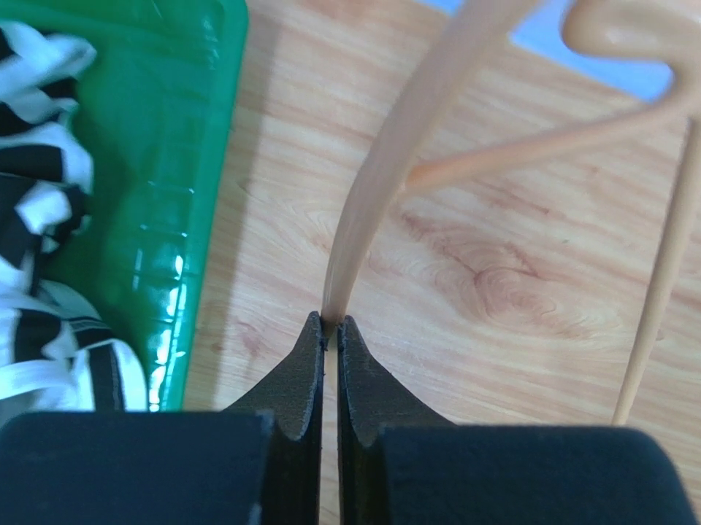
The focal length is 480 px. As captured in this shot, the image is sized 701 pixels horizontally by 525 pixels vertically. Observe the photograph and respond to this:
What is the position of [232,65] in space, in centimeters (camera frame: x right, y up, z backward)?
(-5.9, 9.8, -23.4)

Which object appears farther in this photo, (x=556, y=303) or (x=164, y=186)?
(x=556, y=303)

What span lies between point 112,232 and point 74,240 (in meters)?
0.022

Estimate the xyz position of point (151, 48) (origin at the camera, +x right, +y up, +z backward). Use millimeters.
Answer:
(-119, 127, -277)

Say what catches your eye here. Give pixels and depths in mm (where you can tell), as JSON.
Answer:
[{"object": "peach plastic hanger", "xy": [388, 164]}, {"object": "green bin", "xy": [191, 131], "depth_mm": 286}]

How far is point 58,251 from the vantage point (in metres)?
0.278

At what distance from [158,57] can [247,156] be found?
77 mm

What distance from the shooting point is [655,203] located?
0.339 m

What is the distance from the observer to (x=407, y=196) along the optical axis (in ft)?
1.022

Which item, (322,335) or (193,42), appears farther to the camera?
(193,42)

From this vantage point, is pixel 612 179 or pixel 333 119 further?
pixel 612 179

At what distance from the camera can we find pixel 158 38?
0.276m

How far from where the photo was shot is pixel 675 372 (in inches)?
13.86

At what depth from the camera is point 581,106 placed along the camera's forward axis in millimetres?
325

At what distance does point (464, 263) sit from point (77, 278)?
9.74 inches

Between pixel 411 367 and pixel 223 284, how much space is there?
0.137 meters

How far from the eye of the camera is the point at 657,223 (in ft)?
1.116

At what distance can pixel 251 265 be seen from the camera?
0.302 meters
